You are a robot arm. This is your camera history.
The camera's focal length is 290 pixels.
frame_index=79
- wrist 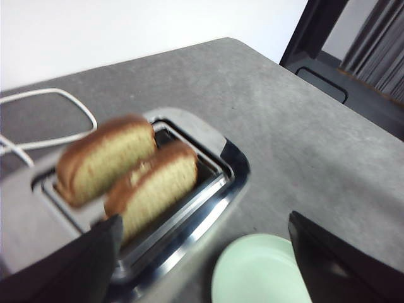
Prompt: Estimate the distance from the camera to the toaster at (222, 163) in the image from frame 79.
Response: Maybe 0.329 m.

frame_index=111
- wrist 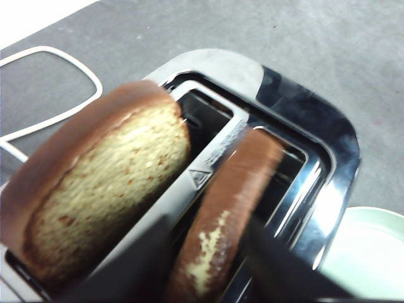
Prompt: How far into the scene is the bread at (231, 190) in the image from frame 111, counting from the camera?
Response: Its depth is about 0.109 m.

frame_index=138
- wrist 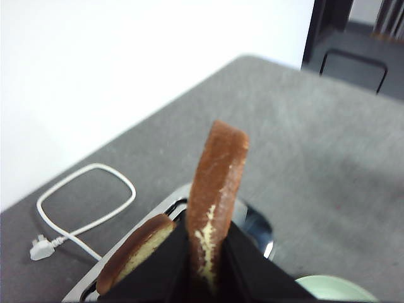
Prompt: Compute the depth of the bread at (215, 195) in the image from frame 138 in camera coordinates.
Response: Looks like 0.090 m.

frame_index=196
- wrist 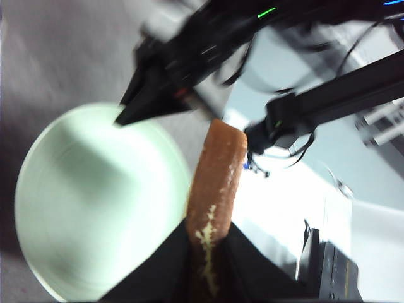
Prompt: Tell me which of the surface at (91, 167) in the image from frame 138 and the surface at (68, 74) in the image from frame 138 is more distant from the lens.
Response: The surface at (91, 167) in the image from frame 138.

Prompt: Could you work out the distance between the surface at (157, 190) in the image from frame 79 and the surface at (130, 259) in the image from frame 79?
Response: My estimate is 0.059 m.

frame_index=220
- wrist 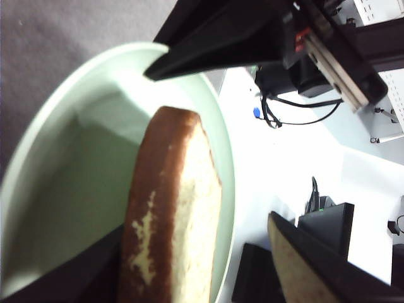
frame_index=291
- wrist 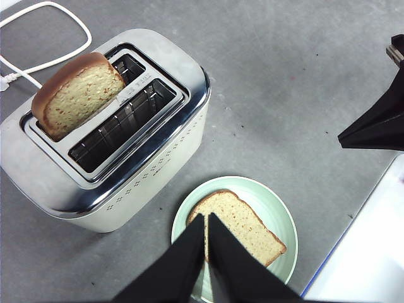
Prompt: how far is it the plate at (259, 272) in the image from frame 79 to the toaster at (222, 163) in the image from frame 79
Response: They're about 0.220 m apart.

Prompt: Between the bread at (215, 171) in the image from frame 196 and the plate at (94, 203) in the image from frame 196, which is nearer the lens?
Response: The bread, by the look of it.

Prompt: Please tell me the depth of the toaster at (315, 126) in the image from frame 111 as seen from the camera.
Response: The depth is 0.187 m.

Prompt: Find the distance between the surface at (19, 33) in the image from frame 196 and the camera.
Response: About 0.406 m.

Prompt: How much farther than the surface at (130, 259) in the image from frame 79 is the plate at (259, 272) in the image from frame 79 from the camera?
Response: Around 0.220 m, I think.

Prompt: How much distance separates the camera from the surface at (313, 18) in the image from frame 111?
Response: Looks like 0.589 m.

